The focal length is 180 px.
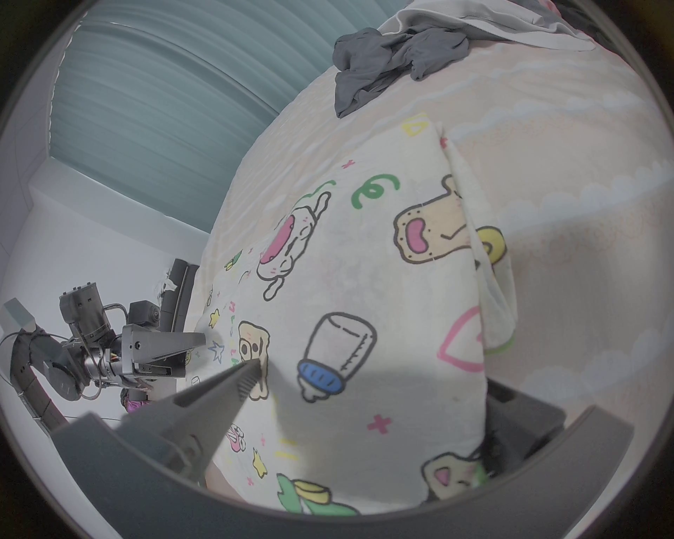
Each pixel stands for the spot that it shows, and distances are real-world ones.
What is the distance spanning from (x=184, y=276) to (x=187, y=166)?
3.728 feet

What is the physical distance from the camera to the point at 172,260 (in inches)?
61.91

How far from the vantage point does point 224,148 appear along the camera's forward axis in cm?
115.0

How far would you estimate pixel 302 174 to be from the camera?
0.235 m

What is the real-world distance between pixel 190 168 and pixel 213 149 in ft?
1.074

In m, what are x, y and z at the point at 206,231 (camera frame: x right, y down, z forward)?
(-1.601, -0.472, 1.911)

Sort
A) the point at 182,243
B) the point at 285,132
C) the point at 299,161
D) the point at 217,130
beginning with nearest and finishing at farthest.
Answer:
the point at 299,161
the point at 285,132
the point at 217,130
the point at 182,243

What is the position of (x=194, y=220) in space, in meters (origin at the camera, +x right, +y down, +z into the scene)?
(-1.638, -0.572, 1.719)

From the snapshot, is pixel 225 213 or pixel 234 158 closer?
pixel 225 213

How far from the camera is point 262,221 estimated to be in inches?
10.69

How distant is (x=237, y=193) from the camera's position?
56.2 centimetres

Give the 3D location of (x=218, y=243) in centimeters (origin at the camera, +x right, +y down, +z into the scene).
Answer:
(-35.3, -8.0, 47.9)

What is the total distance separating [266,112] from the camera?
97.5 cm

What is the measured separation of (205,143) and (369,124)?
1635mm

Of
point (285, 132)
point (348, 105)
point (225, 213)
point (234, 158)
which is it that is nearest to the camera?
point (348, 105)

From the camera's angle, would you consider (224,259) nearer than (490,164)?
No

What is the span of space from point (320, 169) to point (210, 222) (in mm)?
2200

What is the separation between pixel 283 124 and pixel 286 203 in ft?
1.936

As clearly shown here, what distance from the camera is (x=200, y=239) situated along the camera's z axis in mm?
1851

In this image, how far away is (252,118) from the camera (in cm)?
98.6

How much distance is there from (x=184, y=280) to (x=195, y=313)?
169.8 centimetres

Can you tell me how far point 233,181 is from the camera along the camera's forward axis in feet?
2.760

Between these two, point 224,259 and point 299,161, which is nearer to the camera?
point 299,161
